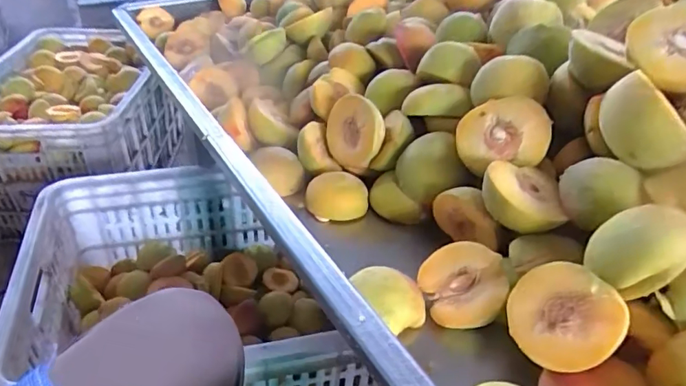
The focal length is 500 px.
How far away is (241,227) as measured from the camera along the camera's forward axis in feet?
2.56

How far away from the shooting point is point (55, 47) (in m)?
1.05

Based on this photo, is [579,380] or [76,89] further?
[76,89]

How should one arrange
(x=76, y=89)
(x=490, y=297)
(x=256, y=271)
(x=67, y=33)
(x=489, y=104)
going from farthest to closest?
(x=67, y=33)
(x=76, y=89)
(x=256, y=271)
(x=489, y=104)
(x=490, y=297)

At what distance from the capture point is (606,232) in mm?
318

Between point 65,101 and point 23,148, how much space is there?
0.11 m

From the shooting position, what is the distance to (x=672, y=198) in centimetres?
33.4

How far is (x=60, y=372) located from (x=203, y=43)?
0.50m

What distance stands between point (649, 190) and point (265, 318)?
511 mm

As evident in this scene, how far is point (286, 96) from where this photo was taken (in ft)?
1.93

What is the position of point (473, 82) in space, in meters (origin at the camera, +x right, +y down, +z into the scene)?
(0.111, -0.096, 0.450)

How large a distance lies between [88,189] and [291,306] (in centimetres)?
33.2

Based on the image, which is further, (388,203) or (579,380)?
(388,203)

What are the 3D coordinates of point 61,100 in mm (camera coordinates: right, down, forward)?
(-504, -166, 852)

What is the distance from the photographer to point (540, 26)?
0.49 metres

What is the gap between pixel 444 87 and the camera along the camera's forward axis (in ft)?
1.51

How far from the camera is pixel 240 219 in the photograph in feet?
2.53

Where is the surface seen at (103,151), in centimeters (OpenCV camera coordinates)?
(-40.3, -7.1, 80.4)

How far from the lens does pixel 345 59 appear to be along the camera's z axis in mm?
537

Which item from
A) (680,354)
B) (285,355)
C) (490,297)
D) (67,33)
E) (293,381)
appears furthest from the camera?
(67,33)

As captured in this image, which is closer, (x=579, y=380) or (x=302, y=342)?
(x=579, y=380)

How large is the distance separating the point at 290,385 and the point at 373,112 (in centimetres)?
30.8

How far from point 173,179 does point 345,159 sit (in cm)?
33.5
